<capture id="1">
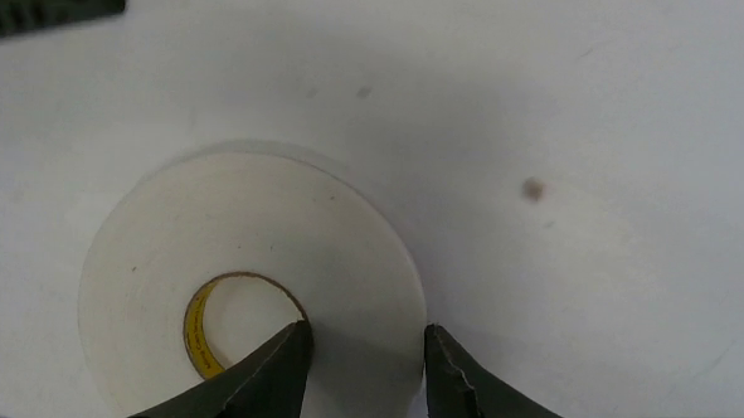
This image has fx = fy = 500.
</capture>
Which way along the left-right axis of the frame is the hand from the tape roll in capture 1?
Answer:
Right.
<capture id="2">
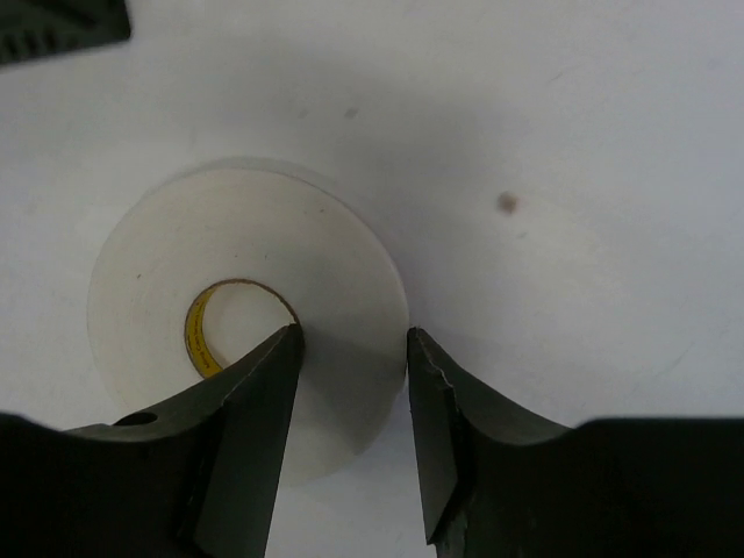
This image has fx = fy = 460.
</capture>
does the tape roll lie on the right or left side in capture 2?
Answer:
Left.
